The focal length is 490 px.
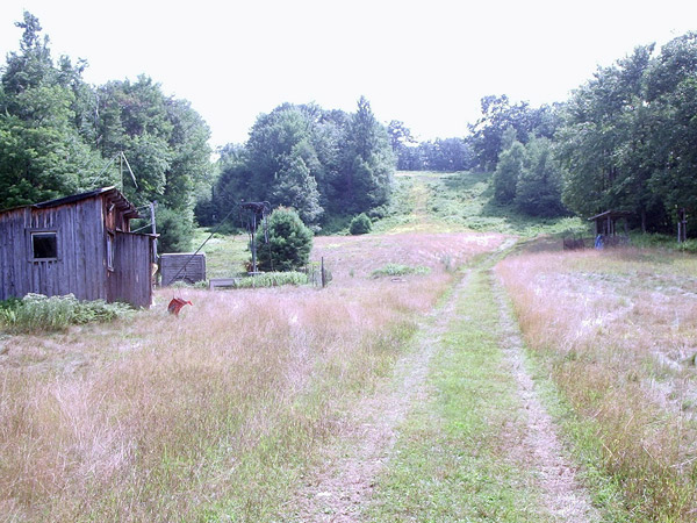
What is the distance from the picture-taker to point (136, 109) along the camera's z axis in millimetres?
45719

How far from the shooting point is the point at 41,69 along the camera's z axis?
113ft

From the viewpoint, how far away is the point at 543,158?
228 ft

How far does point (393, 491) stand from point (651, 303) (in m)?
12.6

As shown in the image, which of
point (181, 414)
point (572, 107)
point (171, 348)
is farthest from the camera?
point (572, 107)

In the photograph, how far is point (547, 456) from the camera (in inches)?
198

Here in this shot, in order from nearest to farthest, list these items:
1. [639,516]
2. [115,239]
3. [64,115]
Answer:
[639,516] < [115,239] < [64,115]

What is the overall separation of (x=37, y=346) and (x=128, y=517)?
865 cm

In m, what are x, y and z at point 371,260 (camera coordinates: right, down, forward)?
(1.70, -0.04, 36.88)

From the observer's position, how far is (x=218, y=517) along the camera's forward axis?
393 centimetres

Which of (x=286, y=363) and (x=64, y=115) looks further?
(x=64, y=115)

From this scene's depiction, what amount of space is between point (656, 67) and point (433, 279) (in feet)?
91.1

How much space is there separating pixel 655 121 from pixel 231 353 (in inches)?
1488

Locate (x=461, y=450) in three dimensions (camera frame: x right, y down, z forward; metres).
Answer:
(1.19, 1.98, 5.17)

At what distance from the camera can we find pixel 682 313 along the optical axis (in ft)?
39.5

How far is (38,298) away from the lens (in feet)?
48.4

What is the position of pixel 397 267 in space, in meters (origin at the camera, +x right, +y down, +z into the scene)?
(3.11, 0.40, 31.03)

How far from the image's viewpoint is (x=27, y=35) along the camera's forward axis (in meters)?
37.2

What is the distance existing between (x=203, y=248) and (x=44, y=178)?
61.1ft

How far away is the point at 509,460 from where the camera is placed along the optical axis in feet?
16.1

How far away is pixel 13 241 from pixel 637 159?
3995 cm

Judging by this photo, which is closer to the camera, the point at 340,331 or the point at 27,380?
the point at 27,380

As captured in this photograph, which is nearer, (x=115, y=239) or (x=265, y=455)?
(x=265, y=455)
